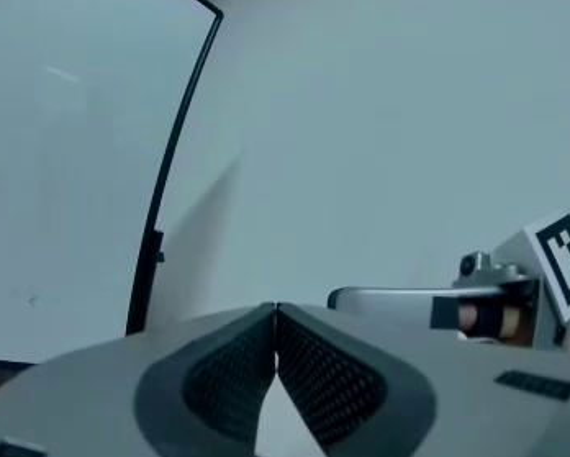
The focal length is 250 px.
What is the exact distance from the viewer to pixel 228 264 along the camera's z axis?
2.831 ft

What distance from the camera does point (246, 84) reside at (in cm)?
94.1

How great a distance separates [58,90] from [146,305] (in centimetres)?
46.9

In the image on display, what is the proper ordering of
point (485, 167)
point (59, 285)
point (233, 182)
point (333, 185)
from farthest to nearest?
1. point (233, 182)
2. point (333, 185)
3. point (485, 167)
4. point (59, 285)

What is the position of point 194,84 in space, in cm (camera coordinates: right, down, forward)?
(-21.1, -32.8, 48.3)

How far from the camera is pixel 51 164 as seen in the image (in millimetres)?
316

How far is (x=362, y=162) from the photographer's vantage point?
65.2cm

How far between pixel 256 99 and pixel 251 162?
28.3 centimetres

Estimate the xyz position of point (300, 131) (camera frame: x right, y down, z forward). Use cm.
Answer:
(5.4, -31.7, 77.0)

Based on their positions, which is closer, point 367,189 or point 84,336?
point 84,336

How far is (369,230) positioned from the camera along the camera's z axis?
2.065 feet

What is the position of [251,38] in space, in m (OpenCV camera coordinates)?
(-0.159, -0.924, 0.976)

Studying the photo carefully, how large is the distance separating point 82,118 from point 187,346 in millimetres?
479

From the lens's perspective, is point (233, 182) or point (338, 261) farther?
point (233, 182)

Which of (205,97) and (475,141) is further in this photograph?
(205,97)

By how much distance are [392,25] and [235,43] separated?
0.814 meters

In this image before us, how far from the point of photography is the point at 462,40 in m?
0.503

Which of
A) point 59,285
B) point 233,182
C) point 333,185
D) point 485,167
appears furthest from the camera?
point 233,182

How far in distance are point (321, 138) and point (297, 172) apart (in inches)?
5.25

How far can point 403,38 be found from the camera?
1.964 ft

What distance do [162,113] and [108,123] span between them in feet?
0.383

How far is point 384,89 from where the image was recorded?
0.631 m

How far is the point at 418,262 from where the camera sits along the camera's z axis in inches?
22.00
